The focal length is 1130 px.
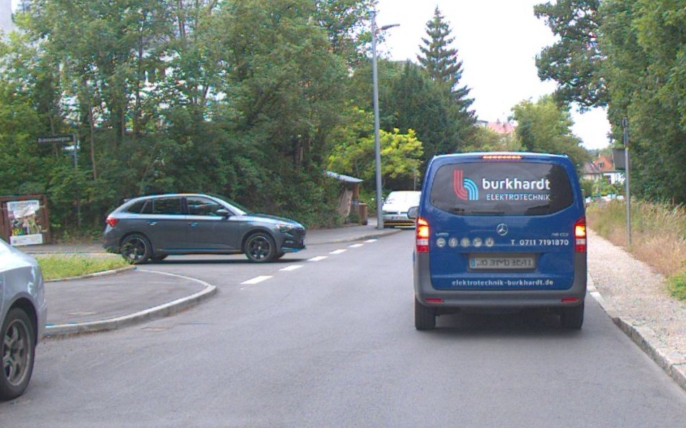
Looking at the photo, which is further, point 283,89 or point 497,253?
point 283,89

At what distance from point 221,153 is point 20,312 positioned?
2775cm

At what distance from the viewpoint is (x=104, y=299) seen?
15.6 metres

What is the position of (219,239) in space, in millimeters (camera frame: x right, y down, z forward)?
(-2597, 524, 24568)

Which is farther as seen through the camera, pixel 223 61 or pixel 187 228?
pixel 223 61

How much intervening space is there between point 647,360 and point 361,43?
3344cm

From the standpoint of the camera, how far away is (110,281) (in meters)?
19.6

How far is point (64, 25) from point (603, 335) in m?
24.1

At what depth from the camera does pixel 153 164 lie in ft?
114

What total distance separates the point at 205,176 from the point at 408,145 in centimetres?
2713

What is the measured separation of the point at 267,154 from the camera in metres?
38.6

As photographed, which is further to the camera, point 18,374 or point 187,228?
point 187,228

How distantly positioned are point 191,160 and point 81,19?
5155mm

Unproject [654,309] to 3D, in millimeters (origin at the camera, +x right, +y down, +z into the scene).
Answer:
(3896, 1158, 13929)

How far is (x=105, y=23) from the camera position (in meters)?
31.3

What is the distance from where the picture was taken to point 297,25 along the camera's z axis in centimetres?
3856

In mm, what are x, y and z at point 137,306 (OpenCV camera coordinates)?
(-2528, 1097, 14559)

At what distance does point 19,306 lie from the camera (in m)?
8.89

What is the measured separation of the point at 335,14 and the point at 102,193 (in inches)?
540

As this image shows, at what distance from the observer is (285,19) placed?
42.1 meters

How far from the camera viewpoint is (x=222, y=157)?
35951 mm

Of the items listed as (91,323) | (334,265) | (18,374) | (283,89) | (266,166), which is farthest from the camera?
(266,166)

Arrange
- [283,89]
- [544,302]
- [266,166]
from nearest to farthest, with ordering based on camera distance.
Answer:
[544,302]
[283,89]
[266,166]
